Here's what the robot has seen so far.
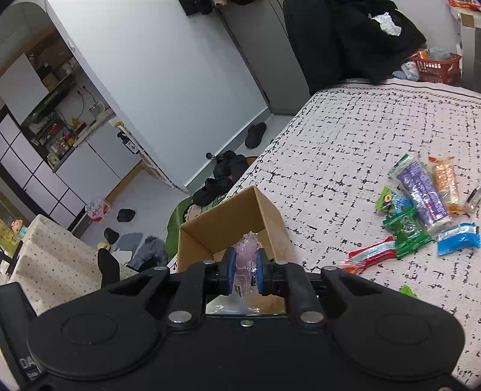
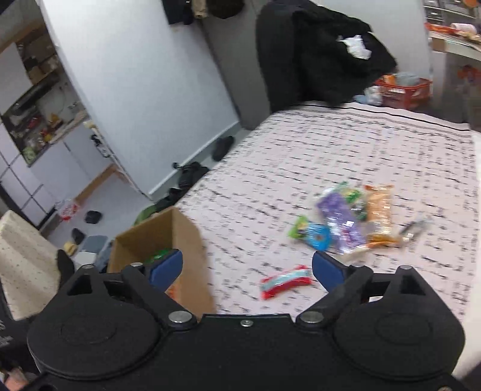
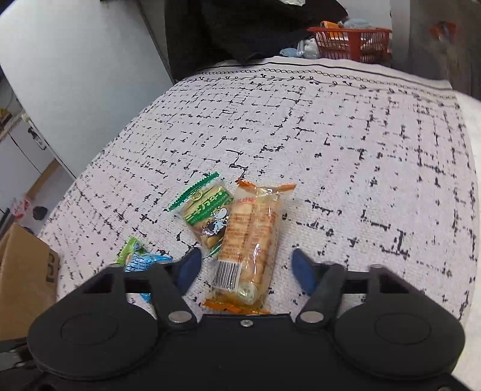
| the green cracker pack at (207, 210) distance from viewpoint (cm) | 19.4 |
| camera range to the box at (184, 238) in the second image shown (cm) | 32.8 |
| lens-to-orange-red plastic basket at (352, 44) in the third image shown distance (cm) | 31.3 |
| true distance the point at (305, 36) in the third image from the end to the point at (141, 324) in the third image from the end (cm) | 72.3 |
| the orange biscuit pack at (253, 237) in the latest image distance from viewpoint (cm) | 14.6 |
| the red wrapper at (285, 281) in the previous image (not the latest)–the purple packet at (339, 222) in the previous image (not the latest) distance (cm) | 11.0 |
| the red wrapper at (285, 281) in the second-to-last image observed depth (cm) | 28.5 |
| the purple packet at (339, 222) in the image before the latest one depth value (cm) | 29.4 |
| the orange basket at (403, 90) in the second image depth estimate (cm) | 44.5 |
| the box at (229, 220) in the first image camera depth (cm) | 36.7 |
